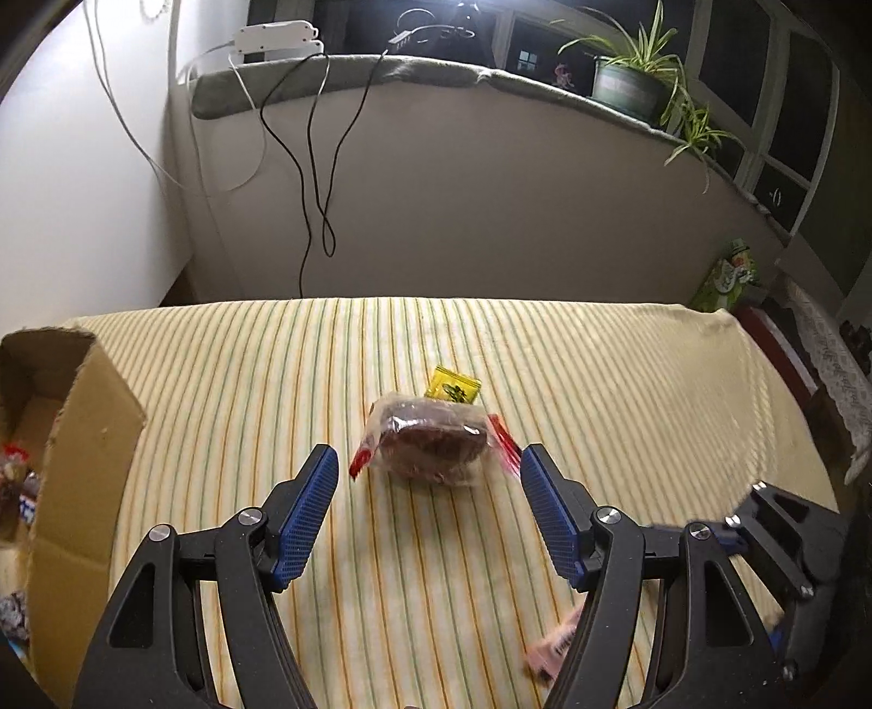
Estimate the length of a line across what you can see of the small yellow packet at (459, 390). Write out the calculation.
Real size ~ 2.8 cm
Opposite edges: (430, 379), (476, 397)
Size in pixels = sqrt((476 - 430)**2 + (397 - 379)**2) = 49 px
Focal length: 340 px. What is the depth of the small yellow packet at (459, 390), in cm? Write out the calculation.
Distance from the camera = focal length * real size / size in pixels = 340 * 2.8 / 49 = 19.4 cm
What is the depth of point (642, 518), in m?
0.146
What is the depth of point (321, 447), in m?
0.108
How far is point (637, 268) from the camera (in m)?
0.616
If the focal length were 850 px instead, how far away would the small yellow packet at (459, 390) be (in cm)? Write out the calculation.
Distance from the camera = focal length * real size / size in pixels = 850 * 2.8 / 49 = 48.6 cm
